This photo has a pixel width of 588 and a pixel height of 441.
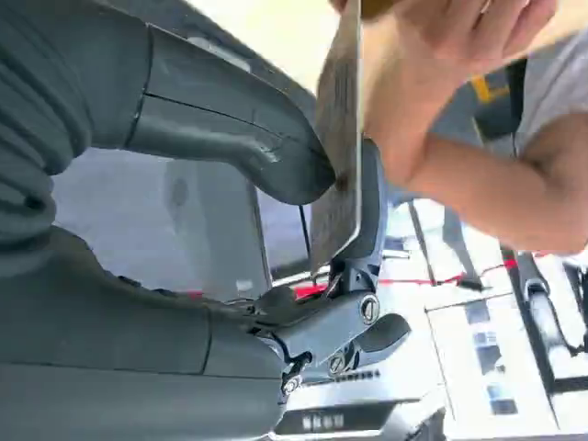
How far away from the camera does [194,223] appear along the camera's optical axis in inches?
51.31

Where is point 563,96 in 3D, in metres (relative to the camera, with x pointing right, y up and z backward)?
(0.393, 0.181, -0.545)

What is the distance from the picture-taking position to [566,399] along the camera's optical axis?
3.603 meters

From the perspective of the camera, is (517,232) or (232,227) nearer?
(517,232)

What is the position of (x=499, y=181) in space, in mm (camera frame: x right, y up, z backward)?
(284, 54, -527)

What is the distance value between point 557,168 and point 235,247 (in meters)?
0.971

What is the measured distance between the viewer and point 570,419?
3538mm

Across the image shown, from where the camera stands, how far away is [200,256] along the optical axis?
1275mm

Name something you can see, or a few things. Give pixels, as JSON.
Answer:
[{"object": "thin brownish card", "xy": [339, 156]}]

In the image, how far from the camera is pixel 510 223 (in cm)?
53.8

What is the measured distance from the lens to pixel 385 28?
410 millimetres

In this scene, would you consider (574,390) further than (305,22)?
Yes

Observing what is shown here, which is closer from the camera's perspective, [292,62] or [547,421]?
[292,62]

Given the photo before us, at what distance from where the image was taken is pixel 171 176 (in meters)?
1.387

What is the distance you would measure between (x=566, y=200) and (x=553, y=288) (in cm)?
129.7

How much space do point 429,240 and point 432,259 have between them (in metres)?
0.179

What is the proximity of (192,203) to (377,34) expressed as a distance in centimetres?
100.0

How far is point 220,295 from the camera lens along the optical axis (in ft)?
3.980
